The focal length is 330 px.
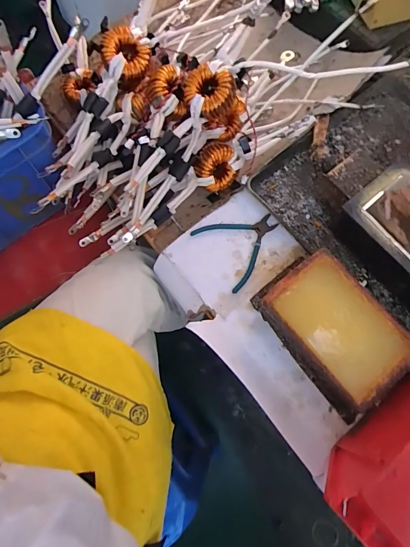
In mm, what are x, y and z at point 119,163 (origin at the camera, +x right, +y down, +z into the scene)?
(-157, -202, 605)

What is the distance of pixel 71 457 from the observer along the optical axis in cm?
41.1

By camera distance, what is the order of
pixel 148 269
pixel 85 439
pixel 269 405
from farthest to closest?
pixel 148 269 > pixel 269 405 > pixel 85 439

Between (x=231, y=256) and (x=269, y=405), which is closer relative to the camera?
(x=269, y=405)

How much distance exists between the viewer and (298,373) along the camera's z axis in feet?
1.675

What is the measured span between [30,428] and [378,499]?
0.421 metres

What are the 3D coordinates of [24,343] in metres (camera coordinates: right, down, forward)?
(-0.267, 0.103, 0.487)

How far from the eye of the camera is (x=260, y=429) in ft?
4.032

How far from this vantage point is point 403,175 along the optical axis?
1.693 feet

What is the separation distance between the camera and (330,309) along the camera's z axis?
1.569 ft

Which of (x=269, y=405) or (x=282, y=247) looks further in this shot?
(x=282, y=247)

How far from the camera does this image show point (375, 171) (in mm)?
530

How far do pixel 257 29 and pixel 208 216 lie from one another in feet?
1.539

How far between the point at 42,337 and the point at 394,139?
720mm

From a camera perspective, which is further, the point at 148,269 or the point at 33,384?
the point at 148,269

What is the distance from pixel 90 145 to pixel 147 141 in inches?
3.62

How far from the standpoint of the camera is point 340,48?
2.271 feet

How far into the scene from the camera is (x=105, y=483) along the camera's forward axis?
1.357ft

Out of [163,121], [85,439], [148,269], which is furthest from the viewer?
[148,269]

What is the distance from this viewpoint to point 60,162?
1.842 ft

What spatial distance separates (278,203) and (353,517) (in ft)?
1.541

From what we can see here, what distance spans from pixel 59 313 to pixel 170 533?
0.413 metres

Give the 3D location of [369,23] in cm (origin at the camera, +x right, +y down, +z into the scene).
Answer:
(32.9, -49.9, 65.9)
